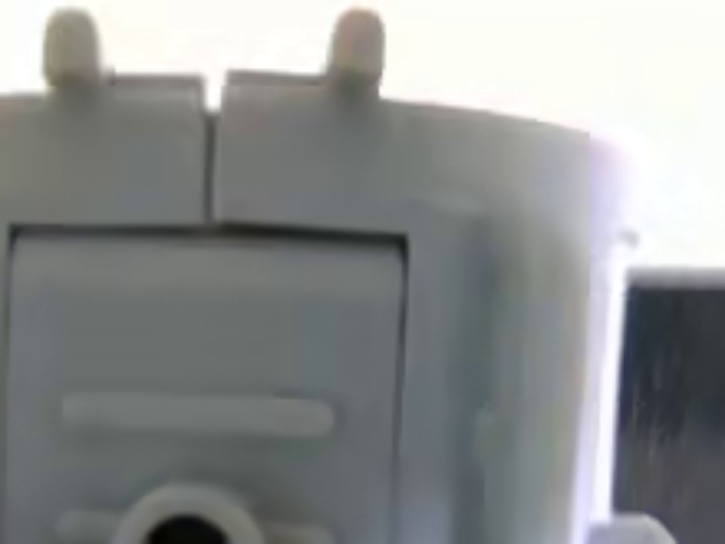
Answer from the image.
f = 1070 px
What is the distance between the camera and the grey robot toy located at <202, 430>?
~2.3 in
Distance of the point at <265, 8> from the lens?
~5.7 in
Say whether the point at <463, 54> is located less than 7.3 in from the camera that shot this.
Yes
Depth reading at the point at <232, 492>?
~2.3 in
Can you measure the point at <463, 54> to the grey robot toy located at <202, 430>?
~3.9 in
Please compute the straight-line distance between the point at <423, 314> and the point at <265, 8>.
~3.7 in
